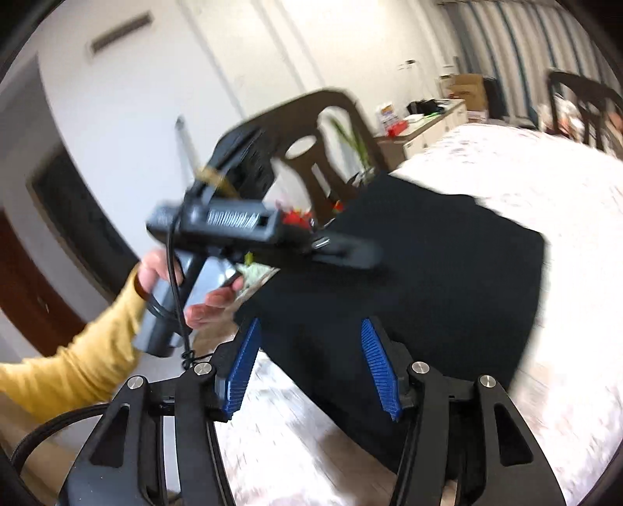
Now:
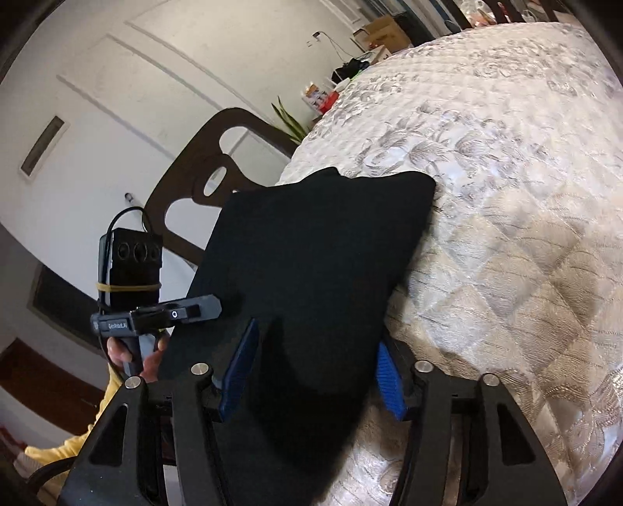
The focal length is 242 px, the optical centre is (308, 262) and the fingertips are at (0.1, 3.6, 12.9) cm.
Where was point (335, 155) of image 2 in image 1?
[461, 187]
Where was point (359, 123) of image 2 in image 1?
[475, 170]
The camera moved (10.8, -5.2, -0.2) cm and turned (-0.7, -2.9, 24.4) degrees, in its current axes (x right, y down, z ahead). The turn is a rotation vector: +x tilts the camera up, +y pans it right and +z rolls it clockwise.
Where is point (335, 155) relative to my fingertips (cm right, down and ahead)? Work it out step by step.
In image 1: (461, 187)
Lens distortion: too large to triangulate
Depth ≈ 22.6 cm
Right of the camera ≈ 2.7 cm
Down from the camera ≈ -10.7 cm
From the fingertips = (right, down, depth) − fingertips = (2.7, -10.7, 22.6) − (0.1, 3.6, 12.9) = (2.6, -14.3, 9.7) cm
Would the fingertips close on that exact spot? no
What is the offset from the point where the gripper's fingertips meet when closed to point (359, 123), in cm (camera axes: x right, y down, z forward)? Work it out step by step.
In image 1: (475, 170)
Lens distortion: too large to triangulate
Depth ≈ 23.0 cm
Right of the camera ≈ 5.6 cm
Down from the camera ≈ -15.2 cm
From the fingertips = (right, down, depth) − fingertips = (5.6, -15.2, 23.0) − (0.1, 3.6, 12.9) = (5.5, -18.8, 10.1) cm
Would the fingertips close on that exact spot? no
